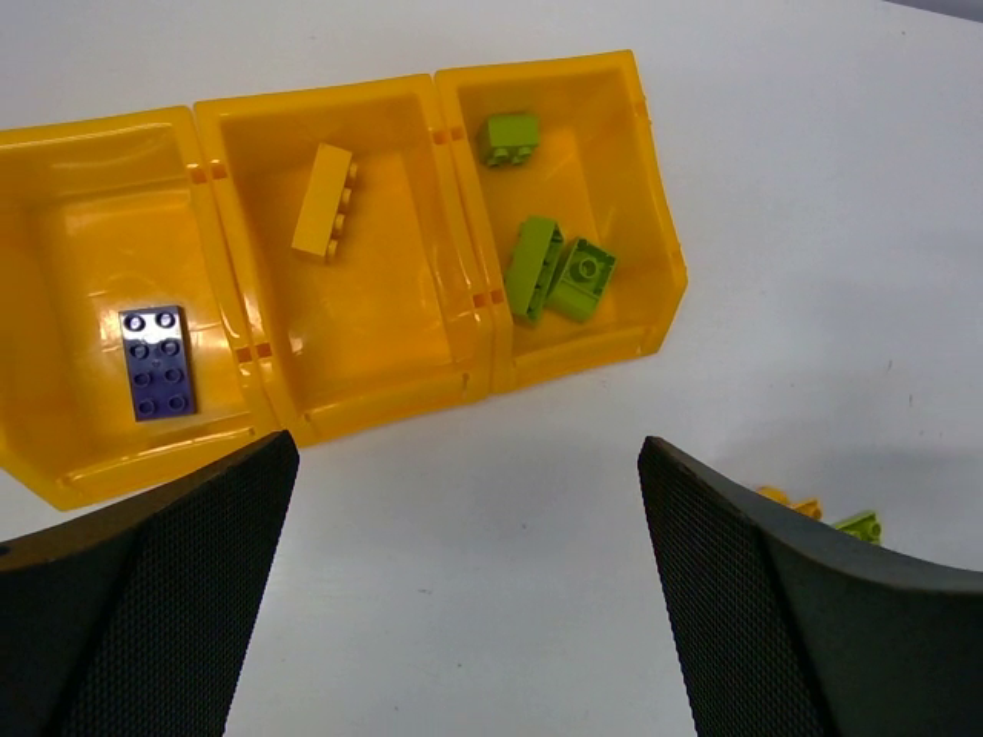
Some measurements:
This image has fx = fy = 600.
(1) Starting at the orange-yellow brick seen at (x=326, y=200) in the picture, which horizontal direction leads toward the purple-blue brick seen at (x=155, y=361), right or left?
Solution: left
(2) If the orange-yellow brick seen at (x=326, y=200) tows the purple-blue brick seen at (x=155, y=361) behind it, which way is the pair heading in the image, left or right?
Solution: right
(3) If y counts upward from the bottom of the image, does max(y of the purple-blue brick seen at (x=155, y=361), y of the orange-yellow brick seen at (x=326, y=200)) equal the y of the purple-blue brick seen at (x=155, y=361)?
Solution: no
